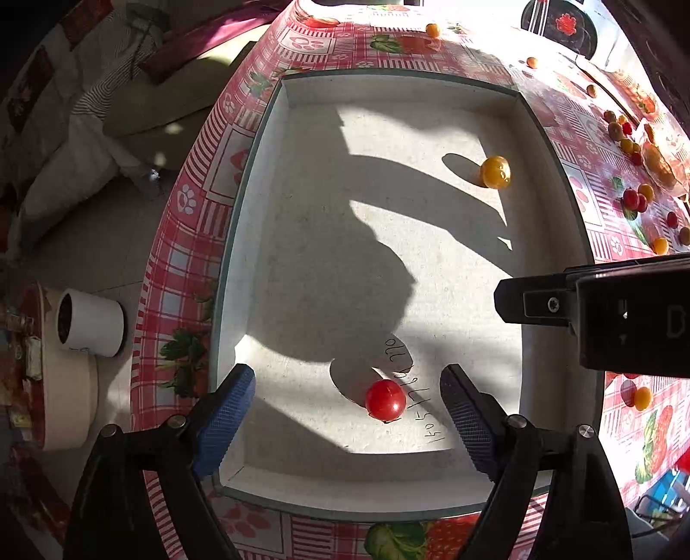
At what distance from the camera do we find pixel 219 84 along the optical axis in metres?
0.515

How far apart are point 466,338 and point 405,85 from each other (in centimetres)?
20.5

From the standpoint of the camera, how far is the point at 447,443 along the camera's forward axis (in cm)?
12.4

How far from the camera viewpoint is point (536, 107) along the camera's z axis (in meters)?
0.184

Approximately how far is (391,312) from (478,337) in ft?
0.173

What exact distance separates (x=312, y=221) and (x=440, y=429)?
0.478 feet

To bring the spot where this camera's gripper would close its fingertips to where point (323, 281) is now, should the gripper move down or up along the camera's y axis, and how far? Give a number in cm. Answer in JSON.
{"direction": "up", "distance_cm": 4.2}

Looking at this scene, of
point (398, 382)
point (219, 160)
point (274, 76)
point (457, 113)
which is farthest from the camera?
point (274, 76)

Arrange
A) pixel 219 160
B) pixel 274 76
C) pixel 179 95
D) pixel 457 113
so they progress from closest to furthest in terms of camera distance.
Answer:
pixel 219 160
pixel 457 113
pixel 274 76
pixel 179 95

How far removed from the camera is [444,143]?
6.79 inches

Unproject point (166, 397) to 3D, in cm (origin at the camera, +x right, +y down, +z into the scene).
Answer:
(-10.3, 5.9, 11.9)

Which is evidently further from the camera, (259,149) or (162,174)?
(162,174)

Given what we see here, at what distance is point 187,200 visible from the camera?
0.137 metres

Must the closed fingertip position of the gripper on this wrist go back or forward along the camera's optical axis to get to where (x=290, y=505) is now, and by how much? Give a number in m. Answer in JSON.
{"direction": "back", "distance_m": 0.034}

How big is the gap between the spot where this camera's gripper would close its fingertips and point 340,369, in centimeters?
1.2

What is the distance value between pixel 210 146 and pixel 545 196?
0.247m

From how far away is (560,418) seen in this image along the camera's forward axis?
11.7cm

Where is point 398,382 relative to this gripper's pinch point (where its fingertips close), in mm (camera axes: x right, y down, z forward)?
(28, 12, 5)

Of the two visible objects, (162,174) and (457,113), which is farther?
(162,174)

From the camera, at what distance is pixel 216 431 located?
71mm

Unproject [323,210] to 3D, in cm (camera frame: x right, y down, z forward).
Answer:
(-1.5, -5.3, 16.5)

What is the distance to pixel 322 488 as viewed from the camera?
0.386 feet

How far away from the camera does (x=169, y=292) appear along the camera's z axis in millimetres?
128

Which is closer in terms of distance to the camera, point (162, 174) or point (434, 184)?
point (434, 184)

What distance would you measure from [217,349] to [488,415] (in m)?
0.120

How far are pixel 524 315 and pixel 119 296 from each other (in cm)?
130.4

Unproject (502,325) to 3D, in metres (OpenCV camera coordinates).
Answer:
(0.091, 0.019, 0.137)
